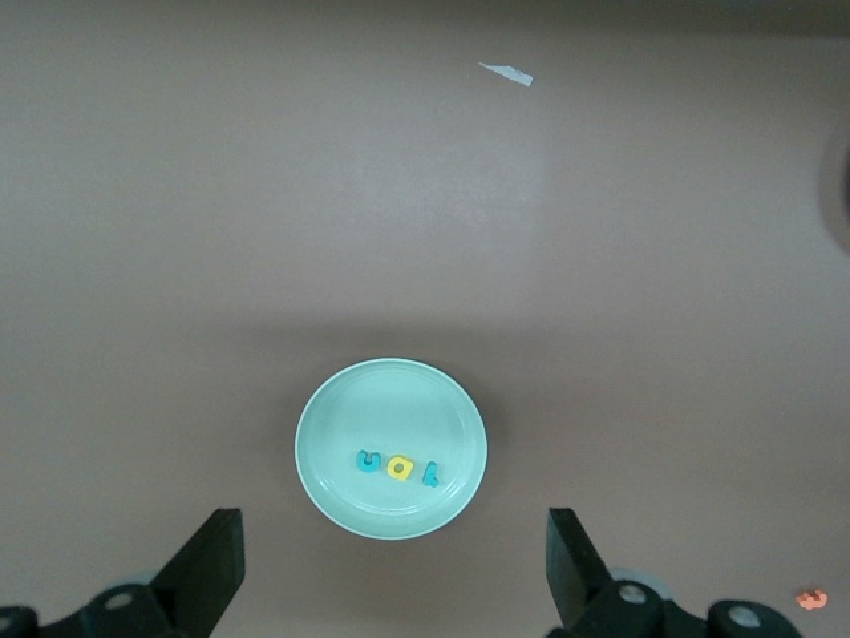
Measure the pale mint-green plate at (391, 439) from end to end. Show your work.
True size: about 19.8 cm
Edge pixels: (295, 449), (486, 449)
Size in the image = 486 - 295 = 191 px
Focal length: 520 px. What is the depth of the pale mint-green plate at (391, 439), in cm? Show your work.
Distance = focal length * true size / size in the image = 520 * 19.8 / 191 = 53.9 cm
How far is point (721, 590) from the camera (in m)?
0.595
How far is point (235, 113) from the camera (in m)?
0.502
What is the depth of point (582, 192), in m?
0.522
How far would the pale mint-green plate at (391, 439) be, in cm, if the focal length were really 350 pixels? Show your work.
Distance = focal length * true size / size in the image = 350 * 19.8 / 191 = 36.3 cm
